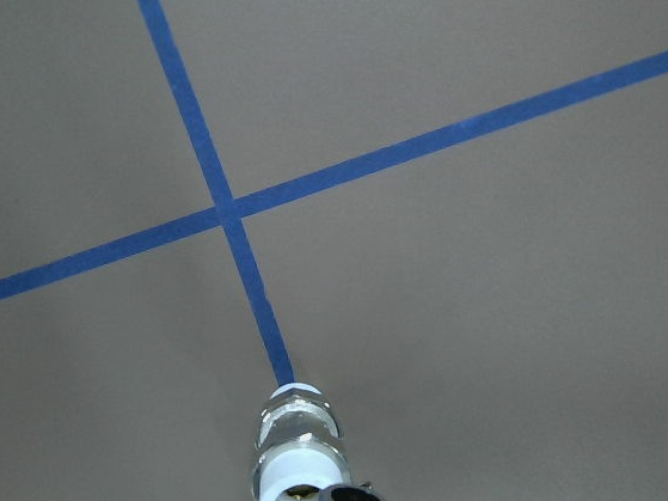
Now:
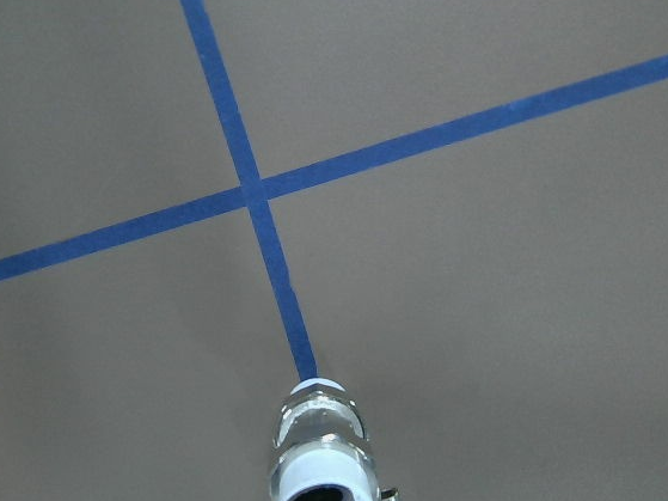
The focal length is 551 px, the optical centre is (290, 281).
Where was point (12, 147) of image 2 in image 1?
out of view
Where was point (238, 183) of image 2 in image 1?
[212, 204]
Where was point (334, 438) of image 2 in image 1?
[310, 438]
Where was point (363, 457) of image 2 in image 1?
[337, 454]
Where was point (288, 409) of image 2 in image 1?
[267, 413]
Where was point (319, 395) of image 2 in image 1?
[296, 398]
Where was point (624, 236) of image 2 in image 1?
[569, 239]
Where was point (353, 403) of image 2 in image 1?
[327, 405]
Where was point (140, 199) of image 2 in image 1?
[120, 221]
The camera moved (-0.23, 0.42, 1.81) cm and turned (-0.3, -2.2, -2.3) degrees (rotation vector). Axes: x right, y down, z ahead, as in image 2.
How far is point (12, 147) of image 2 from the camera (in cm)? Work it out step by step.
Same point in image 1: out of view, so can't triangulate
Depth ≈ 26.0 cm
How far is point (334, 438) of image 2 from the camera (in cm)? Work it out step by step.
Same point in image 1: (310, 438)
Lens distortion: small
Corrected for the turn = (310, 438) rotated by (0.3, 2.2, 2.3) degrees = (325, 436)
Disparity in x = 325 - 334 = -9 px, too small to triangulate
Depth ≈ 21.7 cm
